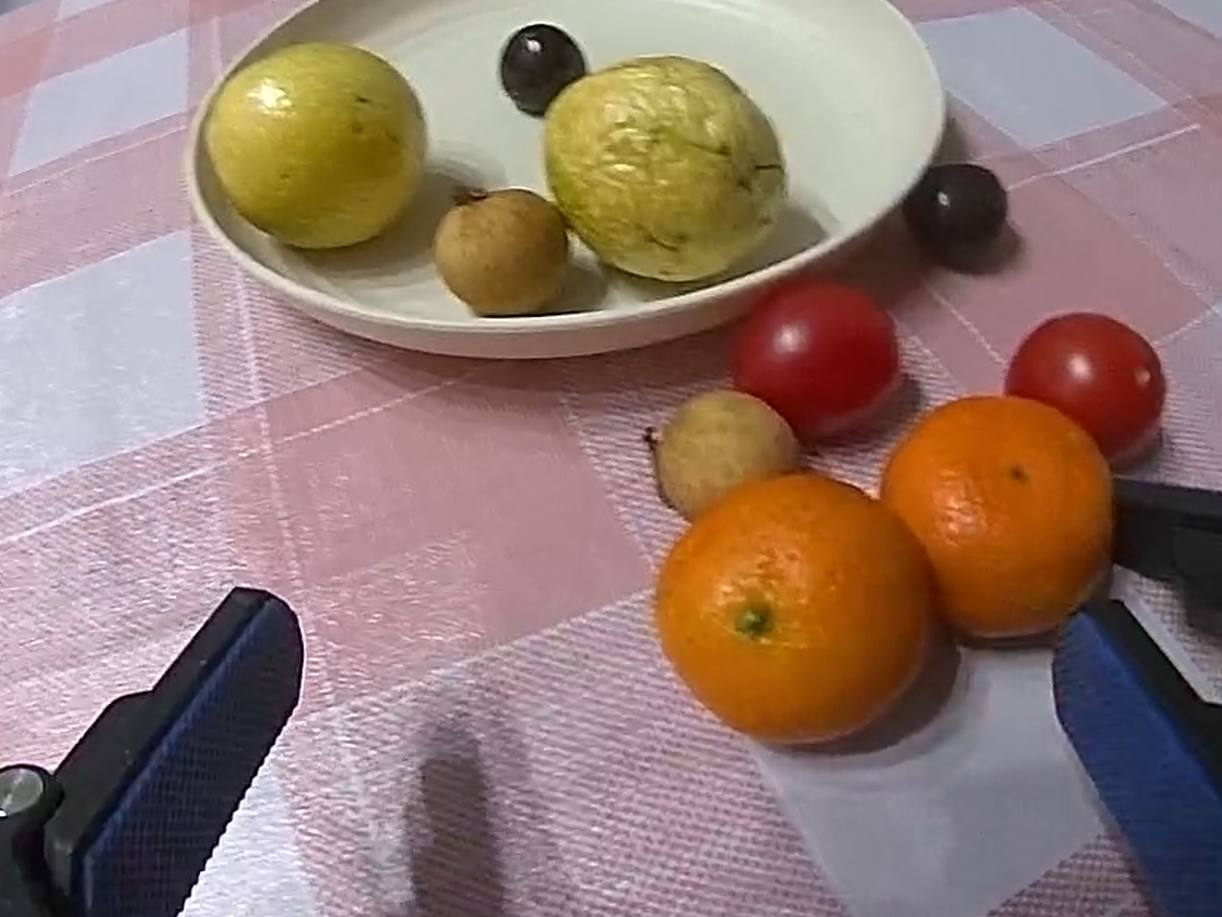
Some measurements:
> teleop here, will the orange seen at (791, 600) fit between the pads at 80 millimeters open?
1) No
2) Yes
2)
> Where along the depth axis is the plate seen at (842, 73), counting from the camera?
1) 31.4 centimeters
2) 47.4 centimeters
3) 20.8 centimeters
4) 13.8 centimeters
1)
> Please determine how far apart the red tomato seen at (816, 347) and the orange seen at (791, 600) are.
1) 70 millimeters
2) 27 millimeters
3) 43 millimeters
1)
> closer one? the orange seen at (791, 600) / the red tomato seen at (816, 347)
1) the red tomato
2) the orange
2)
